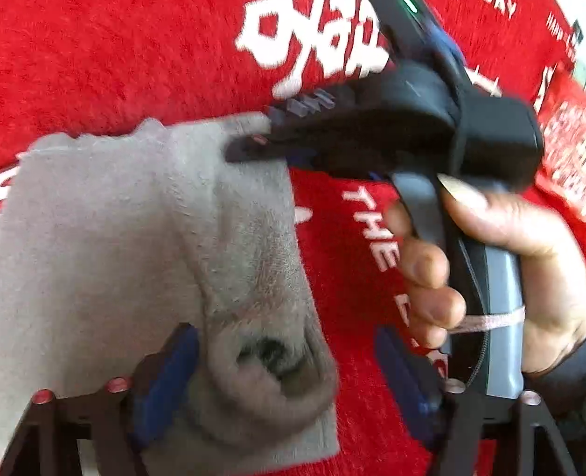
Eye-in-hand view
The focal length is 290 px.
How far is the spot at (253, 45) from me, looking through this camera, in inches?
9 inches
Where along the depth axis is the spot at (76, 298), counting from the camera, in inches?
5 inches
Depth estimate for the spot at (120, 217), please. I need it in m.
0.18 metres
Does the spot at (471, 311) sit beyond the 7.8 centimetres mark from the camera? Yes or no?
Yes
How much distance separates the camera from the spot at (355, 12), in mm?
234 millimetres
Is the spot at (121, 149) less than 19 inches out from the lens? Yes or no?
Yes
